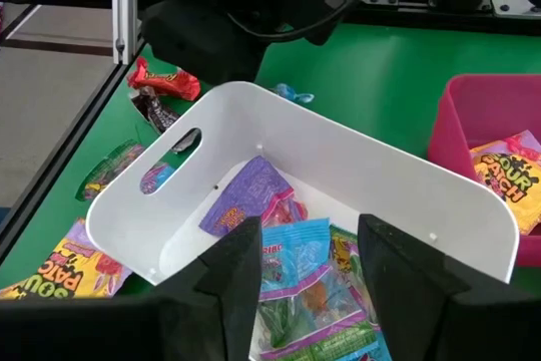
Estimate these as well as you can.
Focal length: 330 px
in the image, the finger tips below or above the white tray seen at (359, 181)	below
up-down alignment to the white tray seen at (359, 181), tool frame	down 2.1 centimeters
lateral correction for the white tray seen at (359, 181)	right 4.6 centimeters
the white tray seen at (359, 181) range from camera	21.7 centimeters
